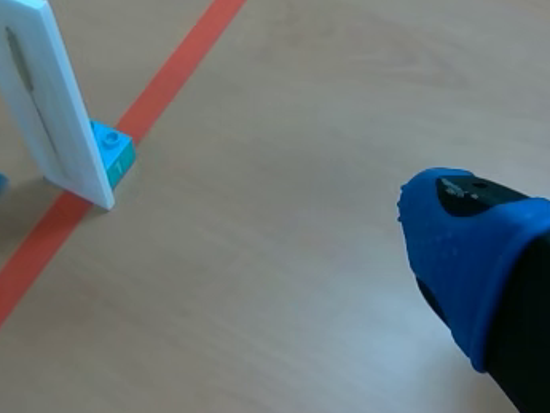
Operator: What is the depth value of point <391, 141>?
A) 22.3 centimetres
B) 37.5 centimetres
C) 62.9 centimetres
Robot: B
Operator: What is the depth value of point <483, 243>?
A) 9.5 centimetres
B) 4.5 centimetres
Robot: A
Operator: What is the depth value of point <496, 230>?
A) 9.2 centimetres
B) 17.1 centimetres
Robot: A
Operator: What is the depth value of point <19, 32>?
A) 14.1 centimetres
B) 23.2 centimetres
C) 38.4 centimetres
Robot: B
Operator: What is the depth value of point <404, 88>?
A) 39.3 centimetres
B) 25.1 centimetres
Robot: A
Operator: What is the depth value of point <13, 345>?
A) 51.4 centimetres
B) 30.8 centimetres
C) 85.9 centimetres
D) 143.4 centimetres
Robot: B
Operator: From the camera, how far is point <0, 308>?
A) 142.5 centimetres
B) 14.9 centimetres
C) 67.2 centimetres
D) 31.7 centimetres
Robot: D
Operator: Any idea how far point <19, 32> is from point <496, 230>?
A) 68.7 centimetres
B) 125.9 centimetres
C) 37.5 centimetres
D) 20.5 centimetres
Robot: D
